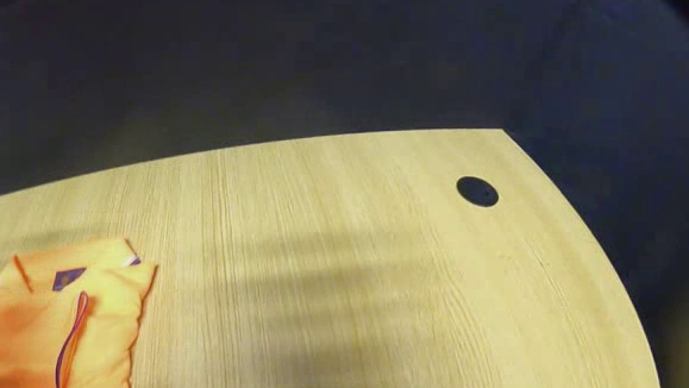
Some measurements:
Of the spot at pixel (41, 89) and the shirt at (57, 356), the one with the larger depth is the spot at pixel (41, 89).
